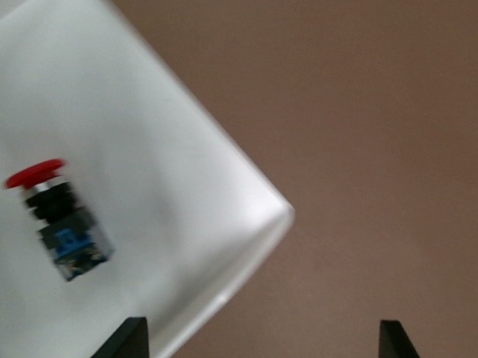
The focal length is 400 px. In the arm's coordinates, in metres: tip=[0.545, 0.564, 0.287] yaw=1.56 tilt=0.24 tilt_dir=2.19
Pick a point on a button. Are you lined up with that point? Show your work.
Button: pixel (57, 217)
Going straight down, the gripper lands at: (241, 267)
Offset right in the picture ≈ -0.127 m
Offset up in the picture ≈ 0.044 m
Picture right, in the arm's axes = (cos(yaw), sin(yaw)) = (cos(1.56), sin(1.56)) = (0.011, 1.000)
Picture up, in the arm's axes = (-sin(yaw), cos(yaw)) = (-1.000, 0.011)
Move = offset right × picture right + offset up × picture up = -0.127 × (0.011, 1.000) + 0.044 × (-1.000, 0.011) = (-0.045, -0.127) m
Goal = tip + move = (0.545, 0.564) + (-0.045, -0.127) = (0.500, 0.437) m
Distance to move = √((-0.045)² + (-0.127)²) = 0.135 m
Lined up (within 0.02 m)? 0.135 ≥ 0.02, so no
